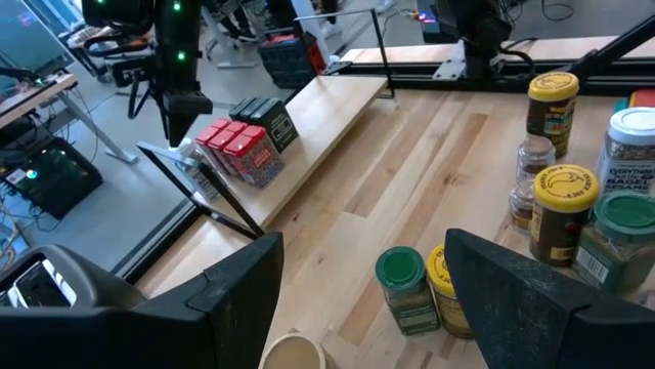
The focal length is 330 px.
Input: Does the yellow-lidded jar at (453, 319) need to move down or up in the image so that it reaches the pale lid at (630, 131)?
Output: up
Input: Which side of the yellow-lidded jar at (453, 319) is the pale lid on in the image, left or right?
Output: right
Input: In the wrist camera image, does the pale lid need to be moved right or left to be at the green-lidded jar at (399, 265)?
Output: left
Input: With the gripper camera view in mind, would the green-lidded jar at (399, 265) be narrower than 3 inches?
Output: Yes.
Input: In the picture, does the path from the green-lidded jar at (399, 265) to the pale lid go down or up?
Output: up
